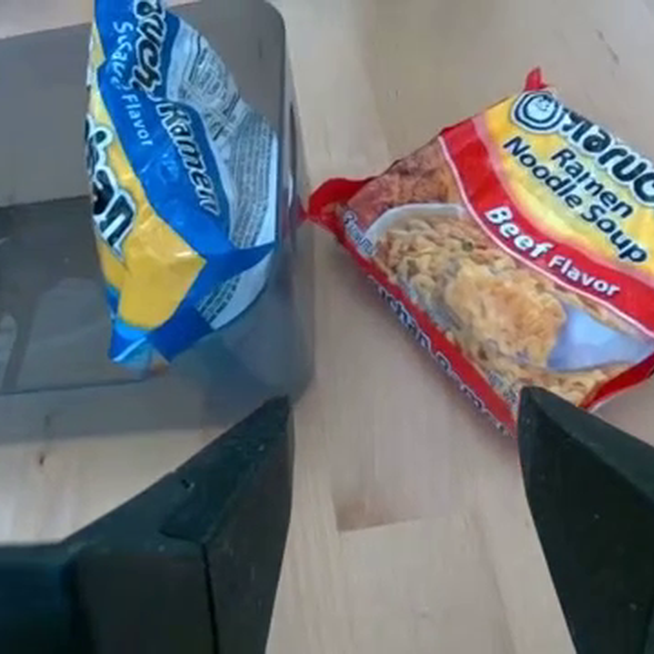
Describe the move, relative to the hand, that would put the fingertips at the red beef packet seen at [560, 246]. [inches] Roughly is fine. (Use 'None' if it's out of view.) Move 3 inches to the right, 0 inches up and 4 inches forward.
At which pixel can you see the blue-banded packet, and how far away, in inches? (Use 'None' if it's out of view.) [166, 173], 6 inches
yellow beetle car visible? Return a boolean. false
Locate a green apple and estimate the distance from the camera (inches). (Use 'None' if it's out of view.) None
